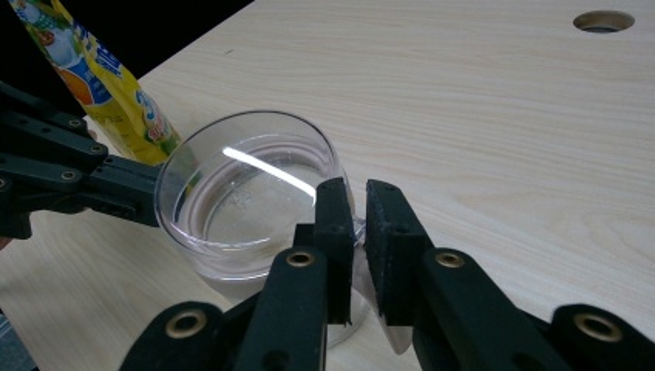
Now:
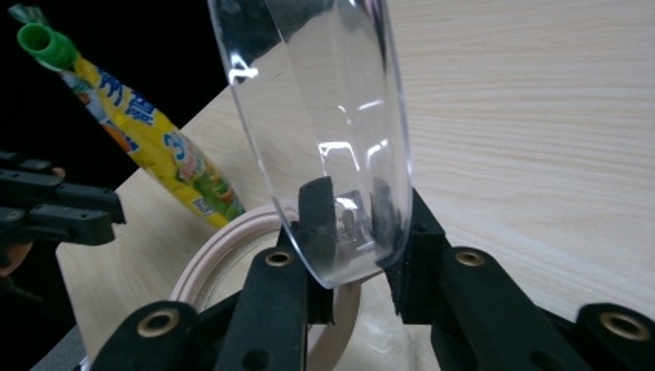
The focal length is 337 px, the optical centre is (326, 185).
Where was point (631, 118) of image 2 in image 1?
[539, 124]
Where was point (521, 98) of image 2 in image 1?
[462, 100]
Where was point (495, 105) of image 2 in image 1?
[441, 104]
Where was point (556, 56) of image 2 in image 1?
[488, 70]
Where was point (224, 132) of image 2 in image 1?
[173, 102]
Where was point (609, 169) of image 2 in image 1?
[525, 160]
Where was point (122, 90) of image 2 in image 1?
[89, 37]
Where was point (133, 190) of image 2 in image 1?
hidden
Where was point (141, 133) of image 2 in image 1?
[114, 85]
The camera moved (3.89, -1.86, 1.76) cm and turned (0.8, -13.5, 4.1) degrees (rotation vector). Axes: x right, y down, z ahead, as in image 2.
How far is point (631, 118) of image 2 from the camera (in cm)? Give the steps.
In image 1: (539, 124)
Lens distortion: small
Corrected for the turn = (539, 124) rotated by (-0.8, 13.5, -4.1) degrees = (665, 95)
Shift in x = 665 - 631 = 34 px
Pixels from centre = 665 - 326 = 339 px
Depth = (focal length × move right - pixels from centre × move ahead) / shift = (337 × 3.89 - 339 × 1.76) / 34 = (1310.93 - 596.64) / 34 = 714.29 / 34 = 21.0 cm
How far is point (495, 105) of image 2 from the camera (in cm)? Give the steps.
In image 1: (441, 104)
Lens distortion: small
Corrected for the turn = (441, 104) rotated by (-0.8, 13.5, -4.1) degrees = (532, 88)
Shift in x = 532 - 495 = 37 px
Pixels from centre = 532 - 326 = 206 px
Depth = (focal length × move right - pixels from centre × move ahead) / shift = (337 × 3.89 - 206 × 1.76) / 37 = (1310.93 - 362.56) / 37 = 948.37 / 37 = 25.6 cm
